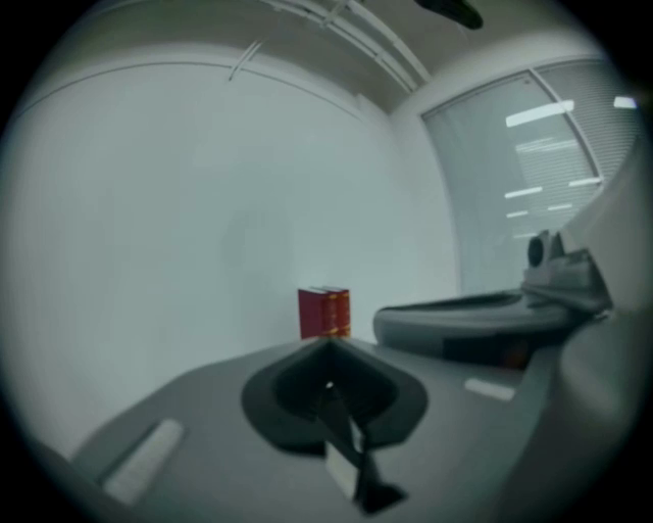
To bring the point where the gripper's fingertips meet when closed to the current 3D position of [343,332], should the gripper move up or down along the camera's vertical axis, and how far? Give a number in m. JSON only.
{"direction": "down", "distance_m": 0.149}

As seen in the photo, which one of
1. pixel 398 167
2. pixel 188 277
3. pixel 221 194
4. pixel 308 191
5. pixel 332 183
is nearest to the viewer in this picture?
pixel 188 277

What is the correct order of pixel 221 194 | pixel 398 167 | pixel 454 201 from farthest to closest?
pixel 398 167 > pixel 454 201 > pixel 221 194

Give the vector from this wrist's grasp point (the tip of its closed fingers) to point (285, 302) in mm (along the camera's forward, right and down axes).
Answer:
(390, -152, 86)

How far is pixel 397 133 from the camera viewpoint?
3.616ft

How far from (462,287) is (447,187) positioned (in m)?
0.68

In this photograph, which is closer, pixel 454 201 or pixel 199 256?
pixel 199 256

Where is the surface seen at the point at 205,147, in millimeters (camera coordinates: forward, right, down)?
(369, -417, -390)

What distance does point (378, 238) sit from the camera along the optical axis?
796 millimetres

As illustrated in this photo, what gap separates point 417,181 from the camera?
1.02 metres

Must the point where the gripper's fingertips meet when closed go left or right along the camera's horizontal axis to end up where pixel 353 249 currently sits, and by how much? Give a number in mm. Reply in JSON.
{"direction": "right", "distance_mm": 109}

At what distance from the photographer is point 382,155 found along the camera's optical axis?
931 millimetres

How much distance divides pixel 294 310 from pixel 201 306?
0.29 m

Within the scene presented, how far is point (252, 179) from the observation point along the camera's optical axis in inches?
18.27

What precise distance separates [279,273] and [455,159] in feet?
4.34

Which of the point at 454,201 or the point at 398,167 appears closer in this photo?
the point at 454,201

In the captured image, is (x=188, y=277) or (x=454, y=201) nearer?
(x=188, y=277)

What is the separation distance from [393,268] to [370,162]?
0.66 m

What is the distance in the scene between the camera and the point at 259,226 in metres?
0.47

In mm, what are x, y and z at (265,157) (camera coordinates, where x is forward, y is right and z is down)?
(492, -233, -391)

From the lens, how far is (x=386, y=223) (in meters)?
0.85

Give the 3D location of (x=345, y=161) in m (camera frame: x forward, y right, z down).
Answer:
(0.720, 0.092, -0.522)

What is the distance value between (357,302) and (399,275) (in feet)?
1.24

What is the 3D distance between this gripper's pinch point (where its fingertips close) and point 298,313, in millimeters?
445

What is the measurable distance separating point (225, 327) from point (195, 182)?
1.499ft

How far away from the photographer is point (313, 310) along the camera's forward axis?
422mm

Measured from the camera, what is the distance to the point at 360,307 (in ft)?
2.26
